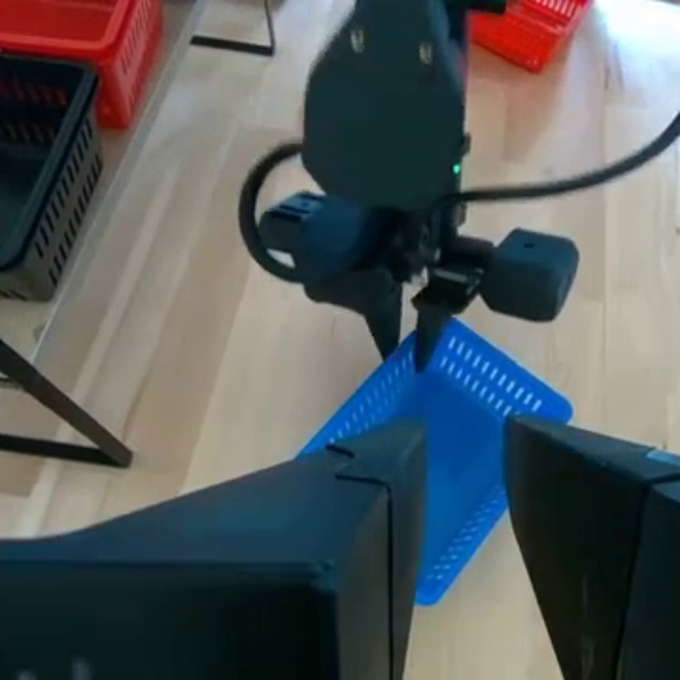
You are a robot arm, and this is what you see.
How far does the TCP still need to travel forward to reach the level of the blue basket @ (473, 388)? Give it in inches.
12.1
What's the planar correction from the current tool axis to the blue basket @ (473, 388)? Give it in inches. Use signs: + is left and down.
(-1.5, 4.8)
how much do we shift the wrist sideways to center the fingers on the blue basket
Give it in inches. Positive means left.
-1.5
